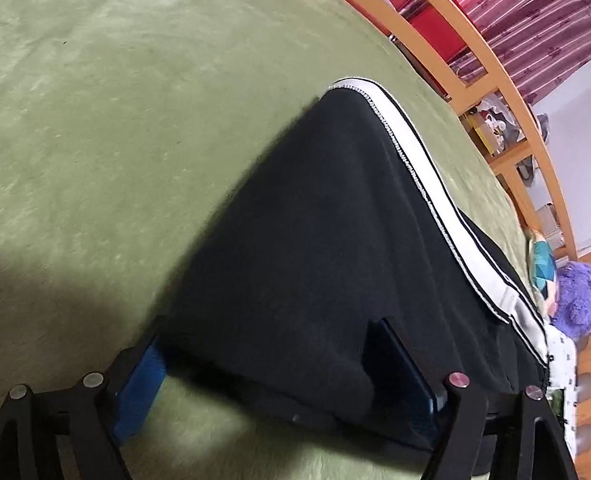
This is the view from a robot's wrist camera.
Query: Which is further into the scene, the point at x=233, y=186 or the point at x=323, y=11?
Result: The farther one is the point at x=323, y=11.
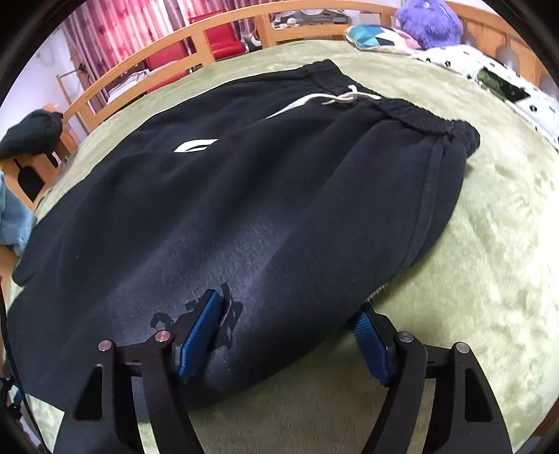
Query: Which is further into the scene, the point at x=206, y=261 or the point at x=328, y=56?
Result: The farther one is the point at x=328, y=56.
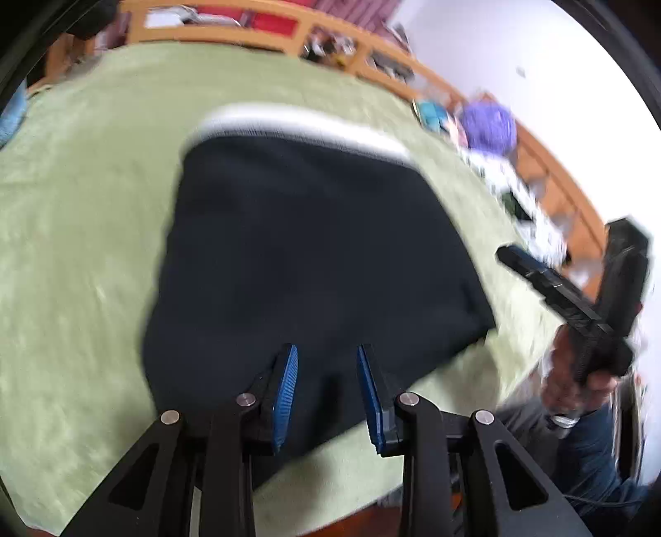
Query: Which is further into the scene, the point at x=395, y=131 or the point at x=359, y=312?
Result: The farther one is the point at x=395, y=131.
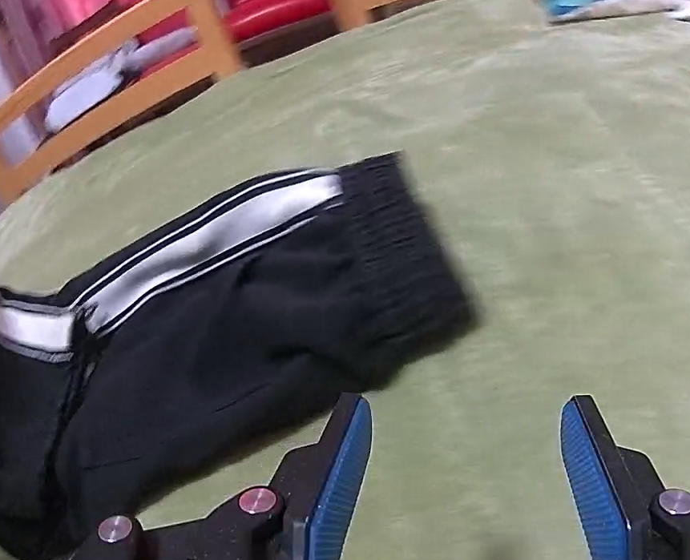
Query: Which is further into the scene, the point at x=609, y=307 or the point at x=123, y=219?
Result: The farther one is the point at x=123, y=219.
